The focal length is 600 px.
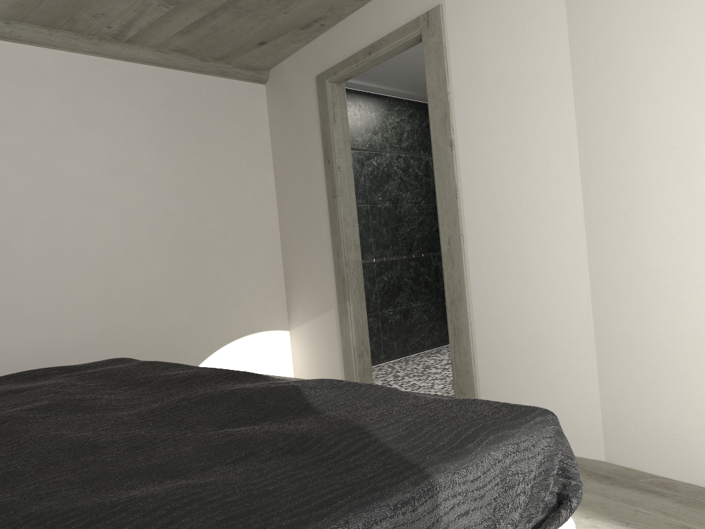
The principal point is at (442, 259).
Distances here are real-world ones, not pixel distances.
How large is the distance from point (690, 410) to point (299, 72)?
12.4 ft

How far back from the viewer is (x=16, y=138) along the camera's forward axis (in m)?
3.84

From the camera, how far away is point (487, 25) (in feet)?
10.6

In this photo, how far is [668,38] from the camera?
255cm

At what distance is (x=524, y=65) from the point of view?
122 inches

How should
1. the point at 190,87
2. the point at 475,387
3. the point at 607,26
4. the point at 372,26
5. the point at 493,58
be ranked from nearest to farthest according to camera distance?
the point at 607,26, the point at 493,58, the point at 475,387, the point at 372,26, the point at 190,87

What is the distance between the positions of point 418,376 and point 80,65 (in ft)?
11.6

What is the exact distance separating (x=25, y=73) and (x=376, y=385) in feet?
12.3

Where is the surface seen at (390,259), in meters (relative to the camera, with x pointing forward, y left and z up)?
(6.33, 0.55, 0.01)

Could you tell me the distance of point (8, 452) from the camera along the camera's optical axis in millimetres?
1252

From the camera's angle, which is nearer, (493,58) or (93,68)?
(493,58)

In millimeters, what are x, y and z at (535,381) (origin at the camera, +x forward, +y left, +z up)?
(3212, -497, -647)

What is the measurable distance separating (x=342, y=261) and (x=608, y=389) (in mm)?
2291

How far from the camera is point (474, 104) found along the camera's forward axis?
333 cm

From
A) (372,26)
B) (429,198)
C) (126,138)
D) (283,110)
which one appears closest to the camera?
(372,26)

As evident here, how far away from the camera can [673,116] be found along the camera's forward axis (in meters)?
2.56

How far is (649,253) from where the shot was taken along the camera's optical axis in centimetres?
270

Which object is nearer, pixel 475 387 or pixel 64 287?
pixel 475 387

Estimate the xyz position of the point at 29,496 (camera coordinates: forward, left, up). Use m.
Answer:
(0.97, 0.67, -0.38)

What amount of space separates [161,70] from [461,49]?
2572mm

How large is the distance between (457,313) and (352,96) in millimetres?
3340

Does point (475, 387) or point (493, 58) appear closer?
point (493, 58)

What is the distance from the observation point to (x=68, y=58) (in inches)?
161
